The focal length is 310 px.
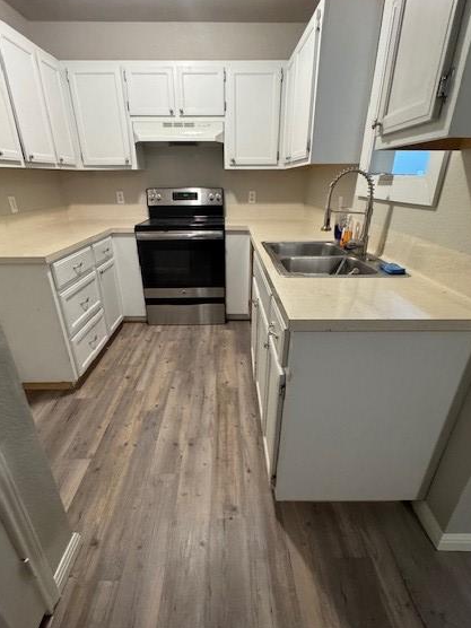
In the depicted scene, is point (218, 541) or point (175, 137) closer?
point (218, 541)

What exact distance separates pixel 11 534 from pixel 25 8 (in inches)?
144

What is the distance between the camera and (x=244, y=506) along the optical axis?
1.31 metres

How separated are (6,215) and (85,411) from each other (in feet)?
5.39

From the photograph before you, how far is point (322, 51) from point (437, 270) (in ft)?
4.47

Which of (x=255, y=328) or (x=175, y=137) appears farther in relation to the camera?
(x=175, y=137)

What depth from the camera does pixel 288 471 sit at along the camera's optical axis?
1.18 m

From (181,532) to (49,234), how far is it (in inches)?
89.3

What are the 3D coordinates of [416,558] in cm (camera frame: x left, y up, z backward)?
(-68, -92, -112)

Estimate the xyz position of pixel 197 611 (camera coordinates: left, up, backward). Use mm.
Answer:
(126, -979, -964)

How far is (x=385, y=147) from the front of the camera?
1201mm

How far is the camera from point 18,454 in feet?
2.76

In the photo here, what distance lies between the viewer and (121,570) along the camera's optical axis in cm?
107

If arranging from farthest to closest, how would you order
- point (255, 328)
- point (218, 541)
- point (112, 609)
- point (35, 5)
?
point (35, 5) → point (255, 328) → point (218, 541) → point (112, 609)

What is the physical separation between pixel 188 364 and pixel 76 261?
1056 millimetres

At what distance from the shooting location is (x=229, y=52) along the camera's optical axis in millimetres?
2903

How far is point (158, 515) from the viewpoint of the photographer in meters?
1.27

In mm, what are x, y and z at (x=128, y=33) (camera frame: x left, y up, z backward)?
(927, 2405, -2834)

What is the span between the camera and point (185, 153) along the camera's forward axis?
316cm

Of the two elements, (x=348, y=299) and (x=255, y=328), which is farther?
(x=255, y=328)

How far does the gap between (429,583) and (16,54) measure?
139 inches

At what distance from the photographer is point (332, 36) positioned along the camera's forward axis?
5.72ft

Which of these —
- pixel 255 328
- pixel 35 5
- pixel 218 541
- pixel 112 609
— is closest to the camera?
pixel 112 609
